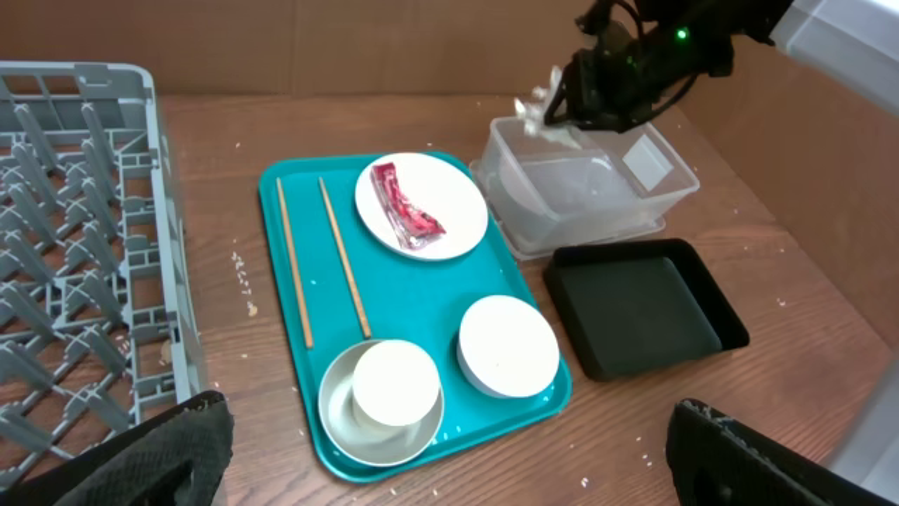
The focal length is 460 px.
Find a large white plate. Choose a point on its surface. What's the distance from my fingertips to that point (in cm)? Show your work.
Where the fingertips would meet: at (446, 415), depth ≈ 9.5 cm
Large white plate: at (438, 189), depth ≈ 66.6 cm
Ahead = object depth - fingertip depth = 66.6 - 9.5 = 57.1 cm
Right of the fingertips ≈ -1.7 cm
Down from the fingertips ≈ -12.8 cm
Straight-line distance = √(ahead² + right² + down²) = √(57.1² + (-1.7)² + (-12.8)²) = 58.5 cm
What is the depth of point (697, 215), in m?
0.836
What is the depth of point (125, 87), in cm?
51.7
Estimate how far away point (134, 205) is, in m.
0.496
